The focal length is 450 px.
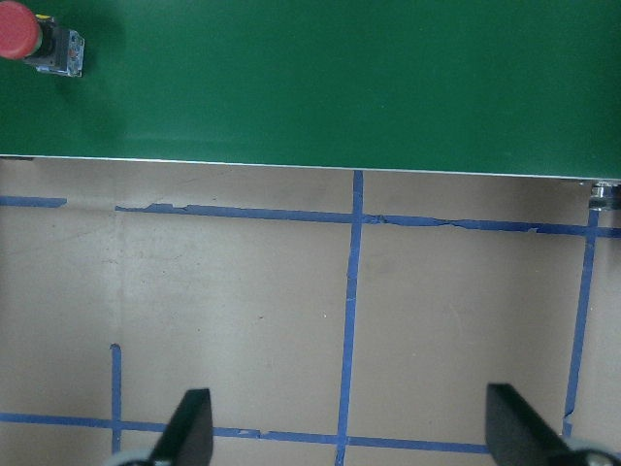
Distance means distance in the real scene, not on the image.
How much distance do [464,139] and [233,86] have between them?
0.198 m

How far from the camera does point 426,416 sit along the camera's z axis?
1.573ft

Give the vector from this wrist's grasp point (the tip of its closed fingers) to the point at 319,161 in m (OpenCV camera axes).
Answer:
(-0.006, -0.118, 0.221)

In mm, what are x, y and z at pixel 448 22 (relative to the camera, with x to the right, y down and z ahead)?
(111, -172, 368)

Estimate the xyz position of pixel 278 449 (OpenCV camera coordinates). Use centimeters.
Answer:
(-3.6, 23.5, 48.9)

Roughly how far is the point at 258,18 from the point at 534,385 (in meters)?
0.448

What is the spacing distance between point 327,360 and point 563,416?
0.256 m

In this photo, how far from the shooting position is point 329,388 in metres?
0.480

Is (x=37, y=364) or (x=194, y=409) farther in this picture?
(x=37, y=364)

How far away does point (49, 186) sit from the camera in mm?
464

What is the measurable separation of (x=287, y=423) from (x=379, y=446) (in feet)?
0.334

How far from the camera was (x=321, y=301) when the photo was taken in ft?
1.541

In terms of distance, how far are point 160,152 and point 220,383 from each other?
0.825 feet

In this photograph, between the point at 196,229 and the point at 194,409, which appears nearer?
the point at 194,409

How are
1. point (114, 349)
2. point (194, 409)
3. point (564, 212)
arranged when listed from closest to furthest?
1. point (194, 409)
2. point (564, 212)
3. point (114, 349)

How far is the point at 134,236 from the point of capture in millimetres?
468

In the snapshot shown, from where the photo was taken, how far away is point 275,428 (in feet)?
1.596

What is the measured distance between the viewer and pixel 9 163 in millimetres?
463

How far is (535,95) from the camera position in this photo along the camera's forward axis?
37.1 centimetres

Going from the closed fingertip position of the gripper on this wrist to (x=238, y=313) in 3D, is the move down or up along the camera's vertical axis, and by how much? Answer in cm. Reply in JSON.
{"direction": "down", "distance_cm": 2.6}

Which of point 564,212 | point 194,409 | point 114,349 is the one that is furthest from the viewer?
point 114,349

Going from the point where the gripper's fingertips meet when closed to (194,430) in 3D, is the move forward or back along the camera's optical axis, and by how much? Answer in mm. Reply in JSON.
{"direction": "back", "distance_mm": 35}

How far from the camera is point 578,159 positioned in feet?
1.230

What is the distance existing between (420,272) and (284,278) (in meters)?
0.140

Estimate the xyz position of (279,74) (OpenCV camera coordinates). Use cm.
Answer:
(-2.7, -13.3, 37.7)

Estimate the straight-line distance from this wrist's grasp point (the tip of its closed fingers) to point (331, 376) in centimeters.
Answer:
33.2

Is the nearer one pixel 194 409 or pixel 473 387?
pixel 194 409
